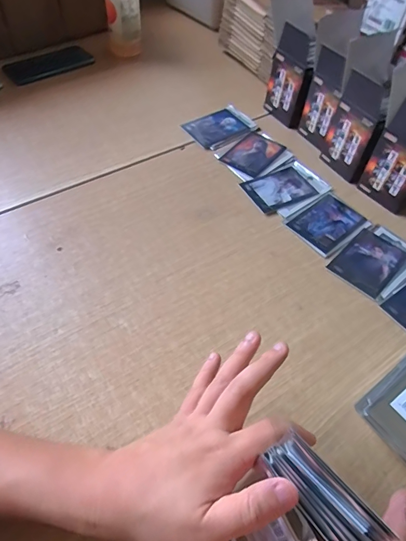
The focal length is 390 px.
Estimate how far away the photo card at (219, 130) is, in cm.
66.2
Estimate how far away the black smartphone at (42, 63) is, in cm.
74.9
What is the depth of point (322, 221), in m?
0.540
